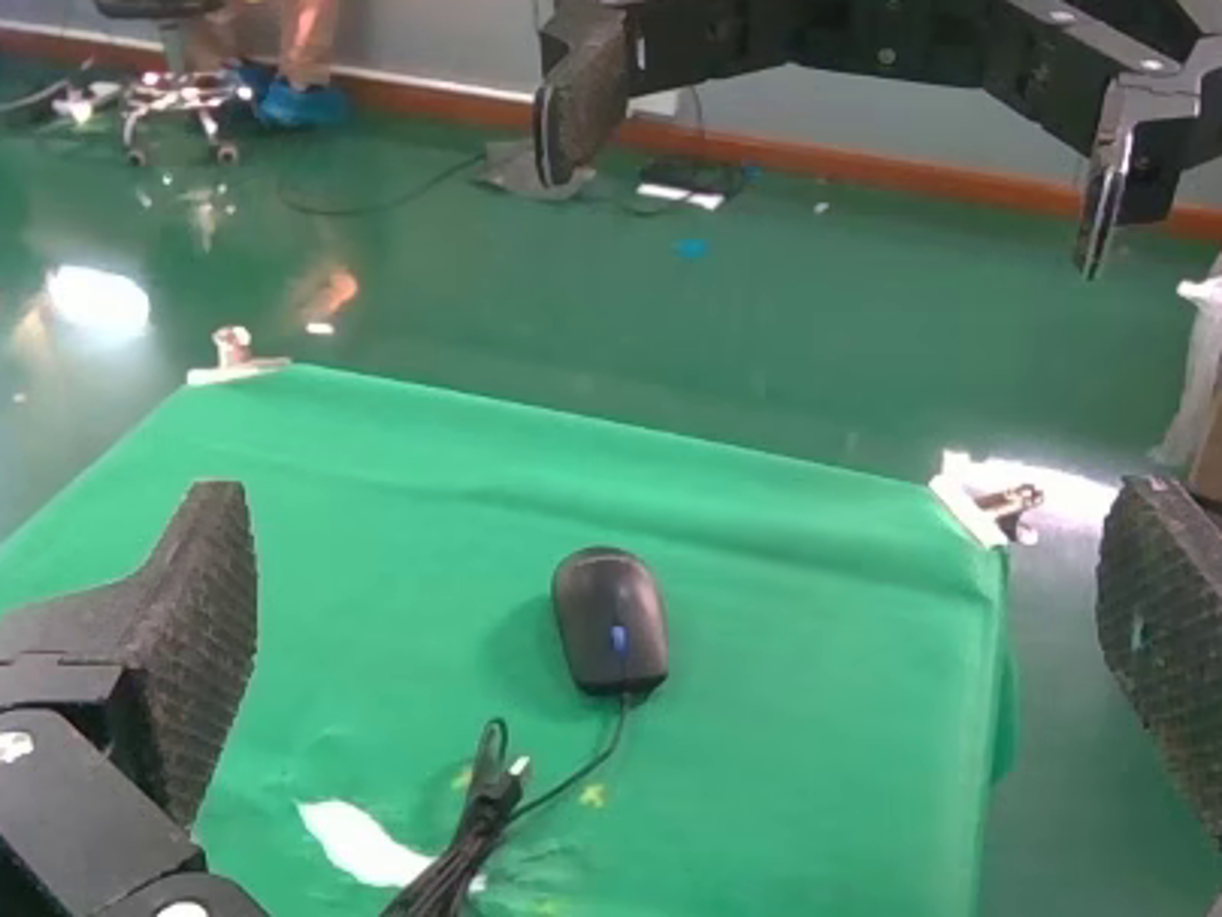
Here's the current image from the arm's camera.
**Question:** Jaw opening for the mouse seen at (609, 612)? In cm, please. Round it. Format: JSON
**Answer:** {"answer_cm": 6}

